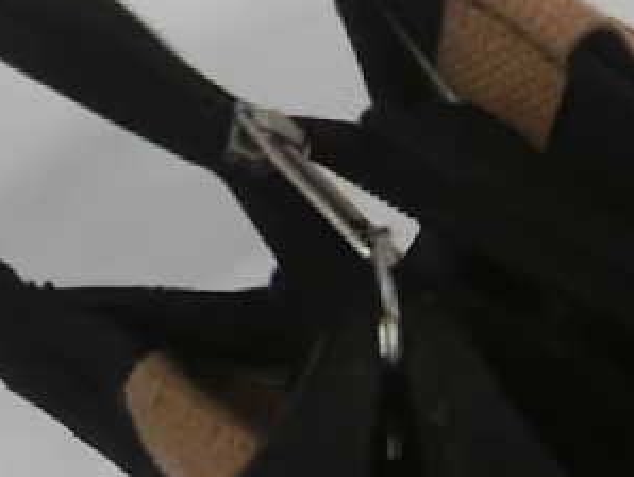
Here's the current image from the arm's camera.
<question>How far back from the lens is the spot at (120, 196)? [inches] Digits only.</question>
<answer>15.2</answer>
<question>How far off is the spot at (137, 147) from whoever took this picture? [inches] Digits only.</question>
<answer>15.4</answer>
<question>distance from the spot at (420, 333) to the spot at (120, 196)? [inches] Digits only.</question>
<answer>11.4</answer>
